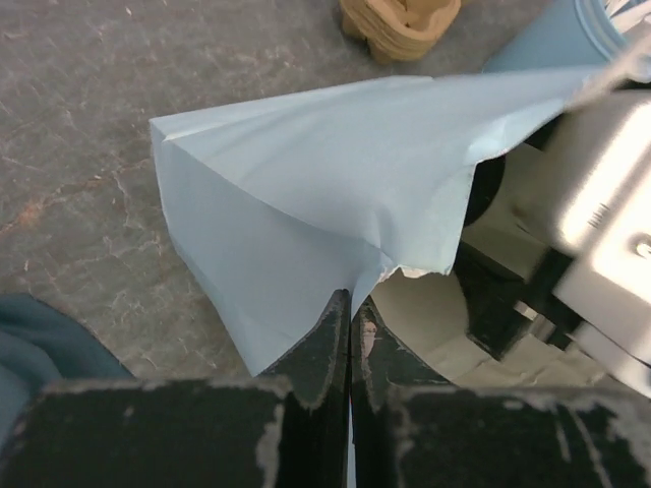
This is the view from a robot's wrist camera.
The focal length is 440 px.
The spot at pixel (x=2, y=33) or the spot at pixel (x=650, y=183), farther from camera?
spot at pixel (x=2, y=33)
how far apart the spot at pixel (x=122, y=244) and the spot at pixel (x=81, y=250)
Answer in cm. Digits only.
3
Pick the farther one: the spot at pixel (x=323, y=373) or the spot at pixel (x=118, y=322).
spot at pixel (x=118, y=322)
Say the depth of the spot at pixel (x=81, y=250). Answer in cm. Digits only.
33
